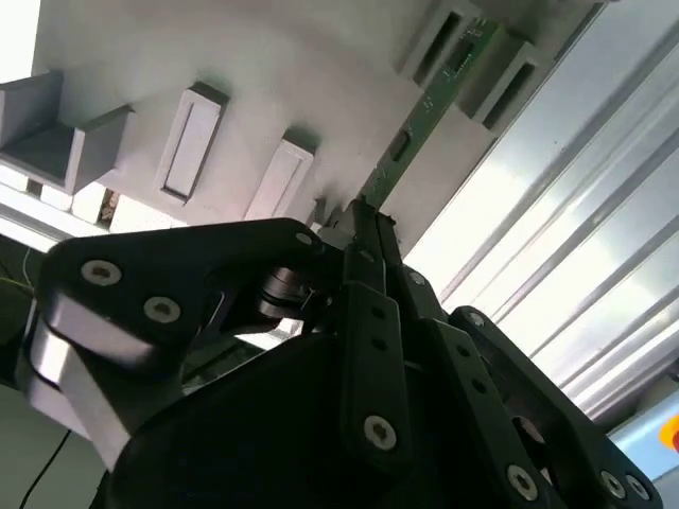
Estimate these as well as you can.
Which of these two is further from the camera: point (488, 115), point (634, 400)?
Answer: Point (634, 400).
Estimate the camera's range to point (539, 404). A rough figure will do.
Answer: Around 10 cm.
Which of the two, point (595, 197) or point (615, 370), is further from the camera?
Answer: Point (615, 370).
